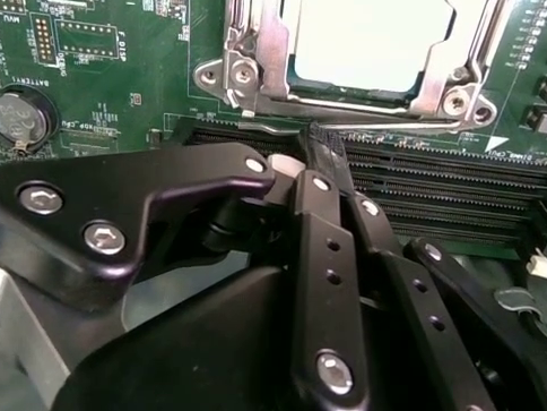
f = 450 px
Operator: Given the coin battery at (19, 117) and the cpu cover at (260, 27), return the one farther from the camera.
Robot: The coin battery.
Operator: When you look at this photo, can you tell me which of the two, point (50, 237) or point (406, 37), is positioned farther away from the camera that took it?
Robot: Point (406, 37).
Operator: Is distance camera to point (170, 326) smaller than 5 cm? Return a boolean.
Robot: False
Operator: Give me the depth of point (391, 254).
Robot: 10.4 cm.
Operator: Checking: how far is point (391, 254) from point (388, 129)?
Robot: 6.4 cm.
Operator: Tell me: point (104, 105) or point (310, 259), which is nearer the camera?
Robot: Point (310, 259).
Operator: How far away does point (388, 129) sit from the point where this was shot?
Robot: 15.4 cm.
